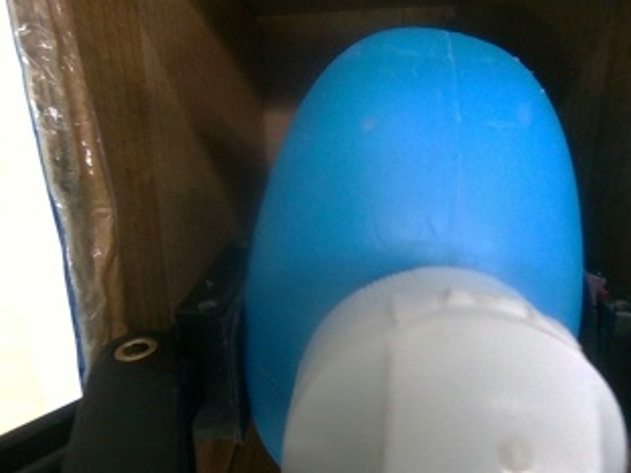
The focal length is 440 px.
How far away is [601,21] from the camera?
75 millimetres

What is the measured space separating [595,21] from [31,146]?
256 millimetres

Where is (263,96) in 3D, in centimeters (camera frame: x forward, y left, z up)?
(21.7, 2.5, 6.9)

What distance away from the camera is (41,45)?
0.189ft

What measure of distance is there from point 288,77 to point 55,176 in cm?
17.8

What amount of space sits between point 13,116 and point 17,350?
0.462 feet

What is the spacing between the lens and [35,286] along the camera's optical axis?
263 mm

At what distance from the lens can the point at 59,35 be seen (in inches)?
2.21

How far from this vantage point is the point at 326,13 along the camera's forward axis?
21.3 cm

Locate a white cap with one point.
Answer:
(454, 381)

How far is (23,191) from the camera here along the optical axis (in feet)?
0.817

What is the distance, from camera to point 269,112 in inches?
8.87

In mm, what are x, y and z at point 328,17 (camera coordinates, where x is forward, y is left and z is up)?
(213, -7, 107)

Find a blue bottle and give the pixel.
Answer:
(417,225)

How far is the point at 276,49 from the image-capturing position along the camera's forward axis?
21.7 centimetres
